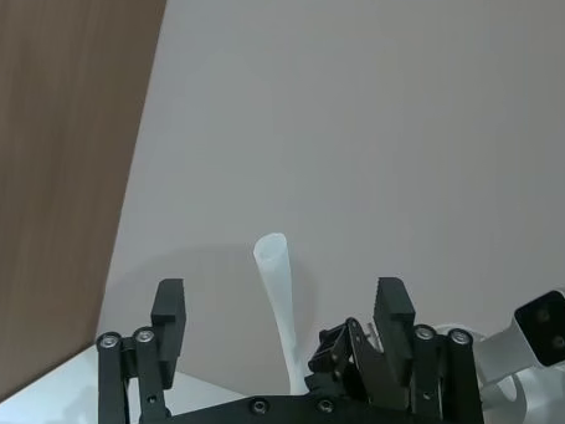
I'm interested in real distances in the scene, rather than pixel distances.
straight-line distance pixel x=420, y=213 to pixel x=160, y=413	610 millimeters
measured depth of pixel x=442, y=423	135 millimeters
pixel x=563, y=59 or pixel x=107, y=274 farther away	Pixel x=107, y=274
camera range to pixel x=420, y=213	703 millimeters
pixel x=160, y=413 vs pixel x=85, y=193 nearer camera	Pixel x=160, y=413
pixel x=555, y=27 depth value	644 millimeters
